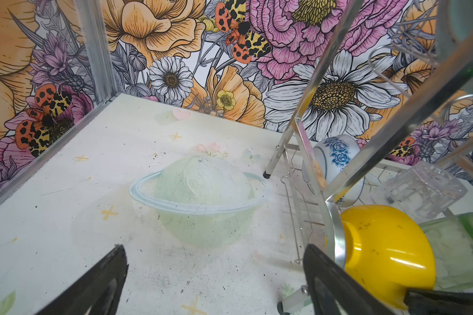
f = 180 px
tool tip to the yellow bowl near (390, 263), distance please
210 millimetres
how far forward along the gripper's pointing direction is the blue-and-white bowl near (335, 150) relative to the finger tips
192 millimetres
How far off is the rack leg near (299, 300) from whoever took this picture?
215 millimetres
right shift needed to reach the blue-and-white bowl near (335, 150)? (Y/N)
Y
does the tool need to go right to center on the rack leg near (299, 300)
(Y/N)
Y
